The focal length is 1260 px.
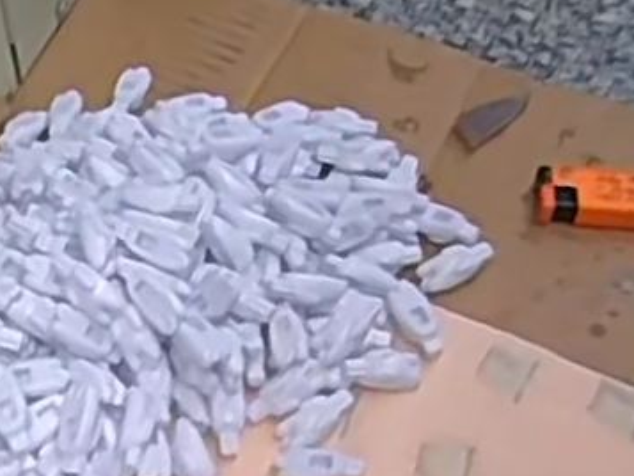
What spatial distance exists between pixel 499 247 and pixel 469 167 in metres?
0.046

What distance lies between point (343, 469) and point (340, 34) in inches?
8.38

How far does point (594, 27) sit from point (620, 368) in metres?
0.174

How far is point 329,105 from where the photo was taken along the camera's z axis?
0.519 meters

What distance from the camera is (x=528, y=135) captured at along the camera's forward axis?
51.3 cm

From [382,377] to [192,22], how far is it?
0.632 feet

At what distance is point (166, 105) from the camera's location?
0.499 meters

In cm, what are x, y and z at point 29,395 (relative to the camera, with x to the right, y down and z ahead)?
(-9.5, 5.2, 41.2)

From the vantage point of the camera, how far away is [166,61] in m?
0.532

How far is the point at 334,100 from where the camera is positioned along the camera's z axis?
1.718 feet

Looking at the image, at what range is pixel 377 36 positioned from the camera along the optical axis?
1.804ft

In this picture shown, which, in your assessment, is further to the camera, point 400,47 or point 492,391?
point 400,47

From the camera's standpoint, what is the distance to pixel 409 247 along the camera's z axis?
0.473 meters

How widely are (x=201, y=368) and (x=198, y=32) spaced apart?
184mm

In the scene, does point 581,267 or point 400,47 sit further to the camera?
point 400,47

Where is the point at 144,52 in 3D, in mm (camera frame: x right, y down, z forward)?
(-73, -79, 528)

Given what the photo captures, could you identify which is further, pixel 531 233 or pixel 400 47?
pixel 400 47

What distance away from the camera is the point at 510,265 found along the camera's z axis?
1.548 feet

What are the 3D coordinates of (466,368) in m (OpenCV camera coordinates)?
(0.051, 0.045, 0.447)

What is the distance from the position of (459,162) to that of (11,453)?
0.214 m

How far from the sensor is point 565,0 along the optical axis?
22.40 inches
